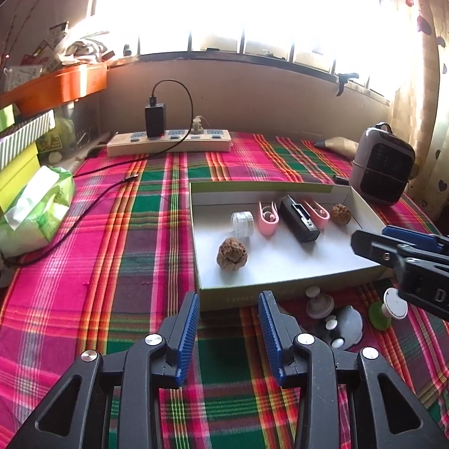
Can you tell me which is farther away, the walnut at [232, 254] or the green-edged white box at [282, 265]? the green-edged white box
